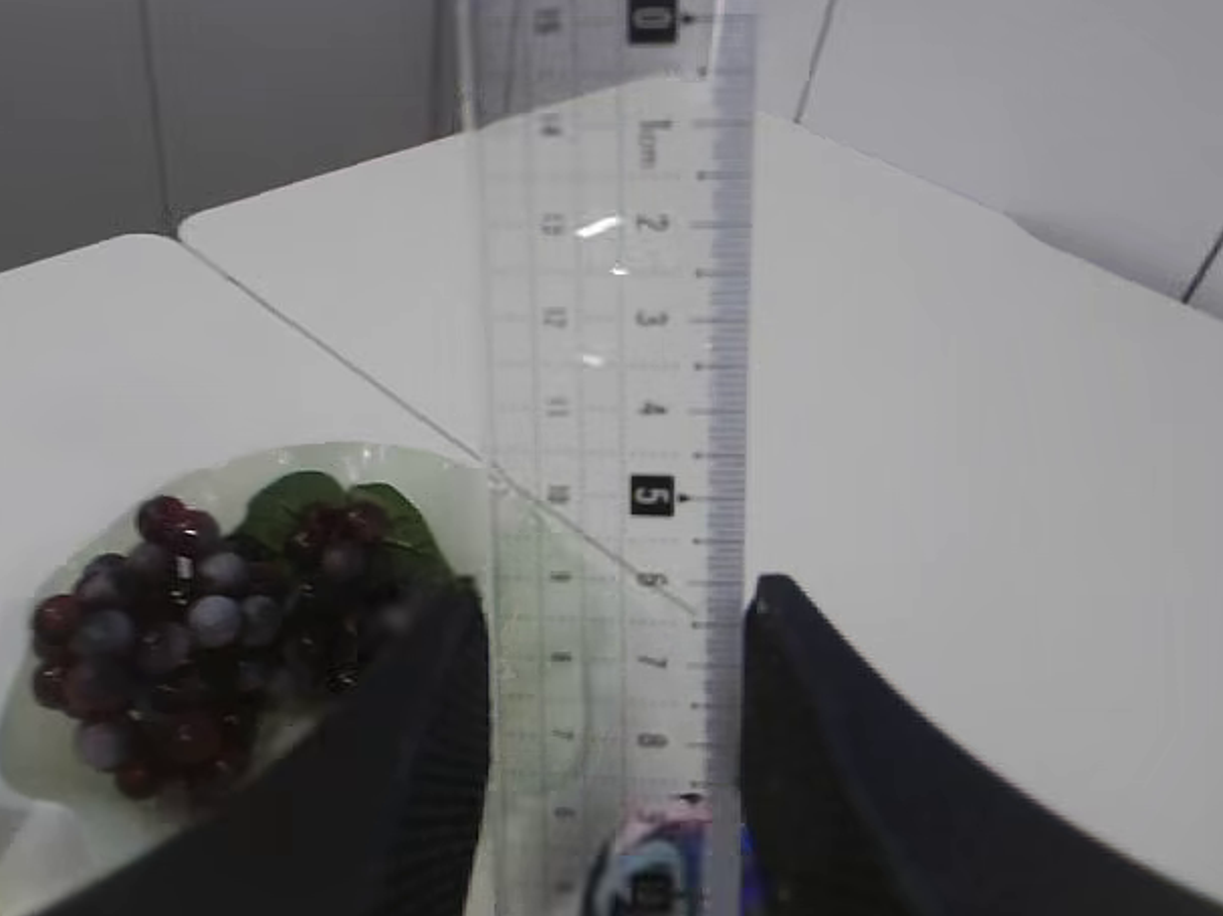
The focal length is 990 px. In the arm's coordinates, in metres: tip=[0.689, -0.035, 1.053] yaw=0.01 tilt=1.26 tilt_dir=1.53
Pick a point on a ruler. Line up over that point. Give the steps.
Ruler: at (612, 416)
Spot straight below the gripper: (610, 605)
Offset right in the image ~ -0.004 m
Offset up in the image ~ 0.007 m
Image right, in the arm's axes = (cos(yaw), sin(yaw)) = (cos(0.01), sin(0.01)) = (1.000, 0.010)
Image up, in the arm's axes = (-sin(yaw), cos(yaw)) = (-0.010, 1.000)
Move = offset right * image right + offset up * image up = -0.004 * (1.000, 0.010) + 0.007 * (-0.010, 1.000) = (-0.004, 0.007) m
New position = tip + move = (0.689, -0.035) + (-0.004, 0.007) = (0.685, -0.028) m
Distance to move = sqrt((-0.004)**2 + 0.007**2) = 0.008 m
Lined up already (within 0.02 m)? 0.008 < 0.02, so yes
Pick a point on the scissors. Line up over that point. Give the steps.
Scissors: at (646, 862)
Spot straight below the gripper: (610, 605)
Offset right in the image ~ 0.007 m
Offset up in the image ~ -0.022 m
Image right, in the arm's axes = (cos(yaw), sin(yaw)) = (cos(0.01), sin(0.01)) = (1.000, 0.010)
Image up, in the arm's axes = (-sin(yaw), cos(yaw)) = (-0.010, 1.000)
Move = offset right * image right + offset up * image up = 0.007 * (1.000, 0.010) + (-0.022) * (-0.010, 1.000) = (0.007, -0.022) m
New position = tip + move = (0.689, -0.035) + (0.007, -0.022) = (0.696, -0.057) m
Distance to move = sqrt(0.007**2 + (-0.022)**2) = 0.023 m
Lined up already (within 0.02 m)? 0.023 >= 0.02, so no
